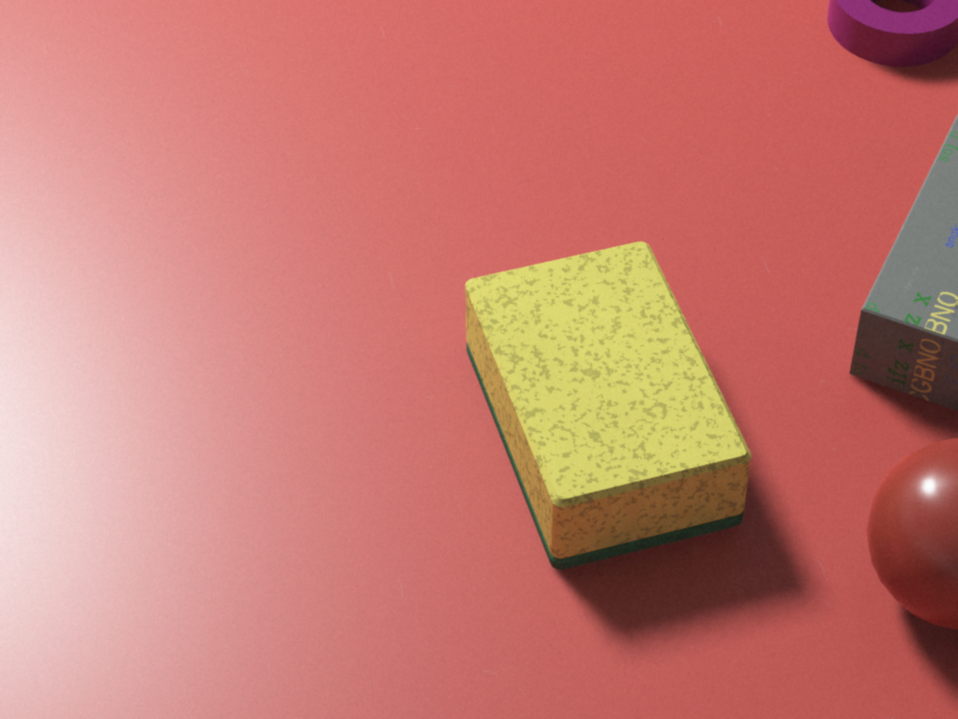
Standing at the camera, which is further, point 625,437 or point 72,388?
point 72,388

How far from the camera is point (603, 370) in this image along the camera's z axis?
0.799 metres

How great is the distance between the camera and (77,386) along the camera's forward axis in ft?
2.784

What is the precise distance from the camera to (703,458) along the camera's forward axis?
2.533ft

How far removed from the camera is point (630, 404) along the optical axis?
31.04 inches

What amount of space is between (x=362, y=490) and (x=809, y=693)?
7.11 inches

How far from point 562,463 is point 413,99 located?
24.5 cm

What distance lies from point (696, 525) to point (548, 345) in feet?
0.279

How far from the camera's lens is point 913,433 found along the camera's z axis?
2.725ft

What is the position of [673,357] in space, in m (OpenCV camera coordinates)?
(0.071, -0.001, 0.803)

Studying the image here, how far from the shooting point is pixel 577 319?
32.12 inches

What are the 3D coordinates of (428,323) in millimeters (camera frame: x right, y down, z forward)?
(-20, -14, 869)

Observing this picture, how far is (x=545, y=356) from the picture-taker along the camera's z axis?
2.638 feet

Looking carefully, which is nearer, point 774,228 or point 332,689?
point 332,689

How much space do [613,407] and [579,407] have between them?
0.48 inches

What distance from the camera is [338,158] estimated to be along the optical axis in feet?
3.056

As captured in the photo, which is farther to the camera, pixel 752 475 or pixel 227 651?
pixel 752 475
